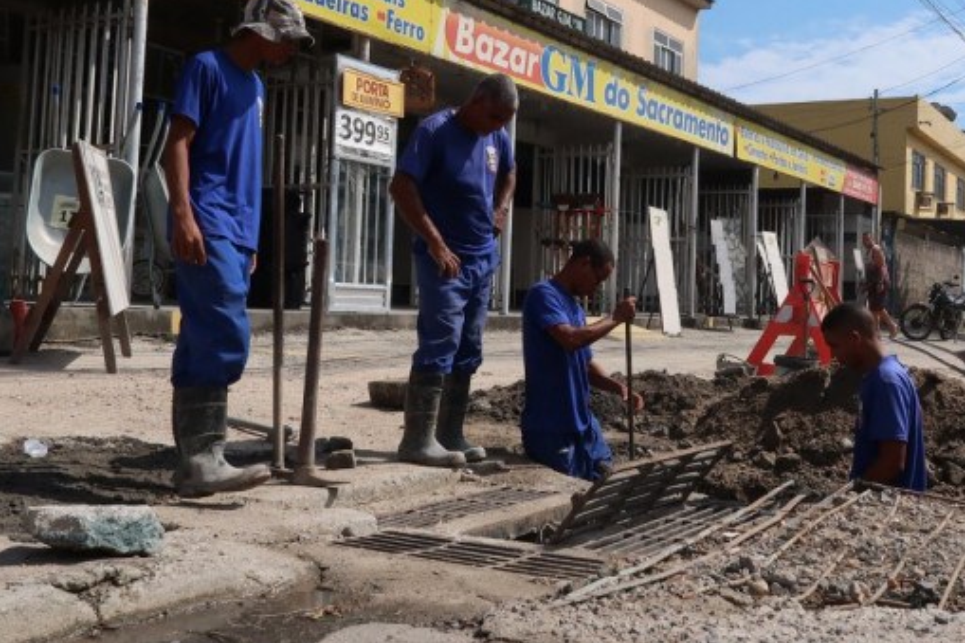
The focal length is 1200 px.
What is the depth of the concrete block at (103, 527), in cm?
320.3
